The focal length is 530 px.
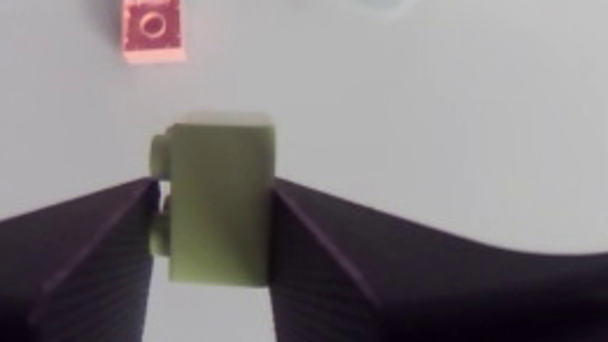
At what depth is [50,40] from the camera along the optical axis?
0.875 ft

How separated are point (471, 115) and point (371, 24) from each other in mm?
76

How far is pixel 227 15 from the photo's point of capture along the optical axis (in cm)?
27.9

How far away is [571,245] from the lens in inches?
11.19

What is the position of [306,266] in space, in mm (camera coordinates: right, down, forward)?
(1, 14, 79)

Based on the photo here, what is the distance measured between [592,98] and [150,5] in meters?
0.269

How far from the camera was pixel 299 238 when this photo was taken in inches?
3.26

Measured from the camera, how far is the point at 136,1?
25.3cm

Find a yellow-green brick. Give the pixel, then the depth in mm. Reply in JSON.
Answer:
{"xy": [217, 198], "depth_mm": 99}

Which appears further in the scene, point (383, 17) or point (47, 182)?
point (383, 17)

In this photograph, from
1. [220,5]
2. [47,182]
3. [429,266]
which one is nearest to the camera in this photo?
[429,266]

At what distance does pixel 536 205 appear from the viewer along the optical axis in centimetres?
28.4

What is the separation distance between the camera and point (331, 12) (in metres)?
0.285

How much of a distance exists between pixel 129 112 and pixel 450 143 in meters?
0.173

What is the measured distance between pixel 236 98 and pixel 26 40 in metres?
0.126

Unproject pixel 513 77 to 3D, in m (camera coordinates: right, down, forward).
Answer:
(0.124, -0.048, 0.291)

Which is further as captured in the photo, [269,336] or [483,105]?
[483,105]

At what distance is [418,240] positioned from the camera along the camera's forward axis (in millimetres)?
71
